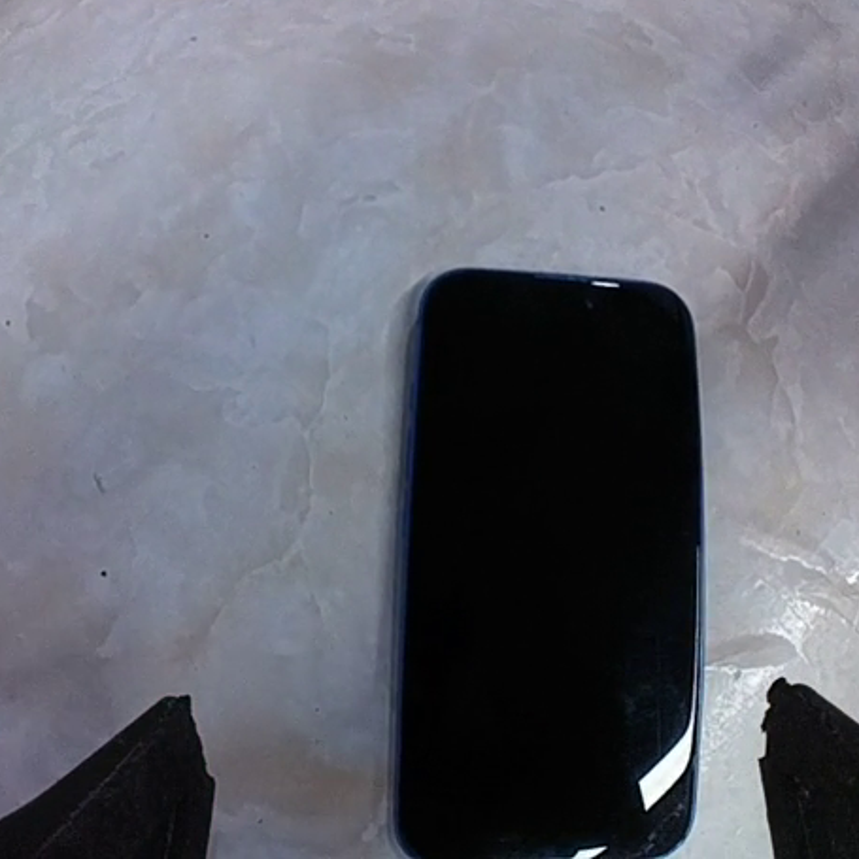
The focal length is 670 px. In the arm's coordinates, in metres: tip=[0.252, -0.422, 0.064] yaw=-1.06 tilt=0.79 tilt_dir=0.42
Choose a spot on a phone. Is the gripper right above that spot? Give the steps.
Phone: at (552, 650)
Where the gripper would land: (464, 704)
Gap right in the picture ~ 0.019 m
Gap up in the picture ~ 0.012 m
Picture right, in the arm's axes = (cos(yaw), sin(yaw)) = (cos(-1.06), sin(-1.06)) = (0.489, -0.872)
Picture up, in the arm's axes = (-sin(yaw), cos(yaw)) = (0.872, 0.489)
Move = gap right * picture right + gap up * picture up = 0.019 * (0.489, -0.872) + 0.012 * (0.872, 0.489) = (0.020, -0.011) m
Target = tip + move = (0.252, -0.422) + (0.020, -0.011) = (0.272, -0.433) m
Distance to move = sqrt(0.020**2 + (-0.011)**2) = 0.023 m
Lined up (within 0.02 m)? 0.023 >= 0.02, so no
